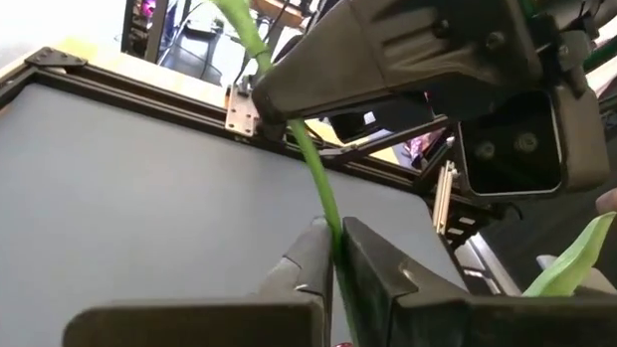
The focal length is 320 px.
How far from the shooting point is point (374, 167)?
710mm

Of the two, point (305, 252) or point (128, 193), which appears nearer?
point (305, 252)

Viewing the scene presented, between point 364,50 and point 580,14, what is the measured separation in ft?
0.366

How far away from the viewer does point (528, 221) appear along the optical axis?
2.171 m

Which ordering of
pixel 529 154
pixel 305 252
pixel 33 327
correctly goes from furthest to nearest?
pixel 33 327, pixel 529 154, pixel 305 252

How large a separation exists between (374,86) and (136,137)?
0.470 meters

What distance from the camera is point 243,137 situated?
0.579m

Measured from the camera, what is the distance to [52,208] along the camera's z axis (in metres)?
0.338

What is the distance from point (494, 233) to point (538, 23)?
104.37 inches

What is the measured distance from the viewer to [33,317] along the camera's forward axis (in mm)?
262

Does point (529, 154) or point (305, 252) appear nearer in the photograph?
point (305, 252)

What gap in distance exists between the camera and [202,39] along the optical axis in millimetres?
2625

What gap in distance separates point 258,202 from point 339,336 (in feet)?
0.712

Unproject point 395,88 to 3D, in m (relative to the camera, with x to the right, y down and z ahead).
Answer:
(0.025, -0.025, 0.094)

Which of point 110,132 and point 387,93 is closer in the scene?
point 387,93

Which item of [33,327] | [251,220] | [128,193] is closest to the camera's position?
[33,327]

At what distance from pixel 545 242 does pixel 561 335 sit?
255.9cm

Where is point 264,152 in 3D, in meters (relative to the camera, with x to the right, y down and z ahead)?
(-0.081, -0.038, 0.591)

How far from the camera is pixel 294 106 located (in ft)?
0.289

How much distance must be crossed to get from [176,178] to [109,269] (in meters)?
0.160

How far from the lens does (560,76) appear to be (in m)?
0.120

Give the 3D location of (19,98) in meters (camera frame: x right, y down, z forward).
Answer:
(-0.390, -0.100, 0.429)

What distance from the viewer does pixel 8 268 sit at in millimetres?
280
